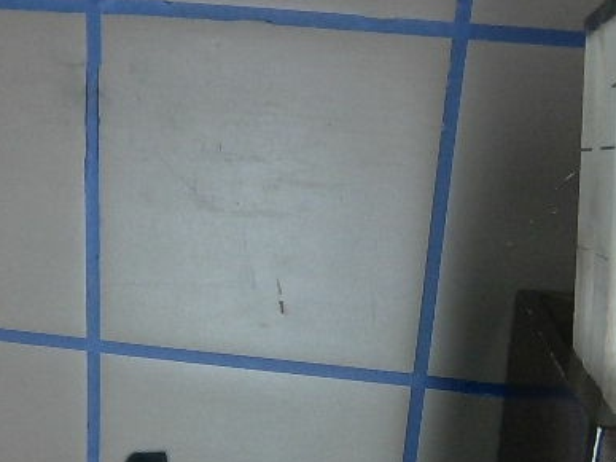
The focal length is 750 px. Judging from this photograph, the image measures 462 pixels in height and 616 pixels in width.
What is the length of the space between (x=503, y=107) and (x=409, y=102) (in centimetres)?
6.0

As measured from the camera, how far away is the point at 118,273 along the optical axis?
532 mm

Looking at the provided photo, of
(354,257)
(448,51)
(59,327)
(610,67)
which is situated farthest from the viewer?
(59,327)

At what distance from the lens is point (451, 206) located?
1.613 ft

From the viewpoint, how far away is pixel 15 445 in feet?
1.87

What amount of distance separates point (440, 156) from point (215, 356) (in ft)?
0.69

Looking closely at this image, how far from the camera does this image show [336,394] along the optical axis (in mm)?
527

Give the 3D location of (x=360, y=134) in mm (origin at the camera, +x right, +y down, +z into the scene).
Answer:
(35, -63, 492)

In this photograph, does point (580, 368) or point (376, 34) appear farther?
point (376, 34)

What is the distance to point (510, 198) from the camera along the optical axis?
1.594 ft

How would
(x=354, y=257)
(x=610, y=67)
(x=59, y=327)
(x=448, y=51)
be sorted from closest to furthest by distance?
(x=610, y=67), (x=448, y=51), (x=354, y=257), (x=59, y=327)

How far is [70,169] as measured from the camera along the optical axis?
1.717 feet

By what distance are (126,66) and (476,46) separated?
0.23 metres

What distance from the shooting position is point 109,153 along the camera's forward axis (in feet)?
1.70

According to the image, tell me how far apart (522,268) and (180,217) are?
0.23 meters

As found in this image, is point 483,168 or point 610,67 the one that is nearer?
point 610,67

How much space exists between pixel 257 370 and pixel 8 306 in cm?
18.7

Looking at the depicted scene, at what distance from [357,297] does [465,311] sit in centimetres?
7.5

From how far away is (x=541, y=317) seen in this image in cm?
43.4

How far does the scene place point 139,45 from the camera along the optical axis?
1.644ft

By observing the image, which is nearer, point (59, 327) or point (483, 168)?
point (483, 168)

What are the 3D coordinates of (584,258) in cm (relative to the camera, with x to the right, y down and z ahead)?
(13.4, 1.3, 35.6)

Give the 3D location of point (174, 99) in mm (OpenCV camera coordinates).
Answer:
(-88, -87, 505)
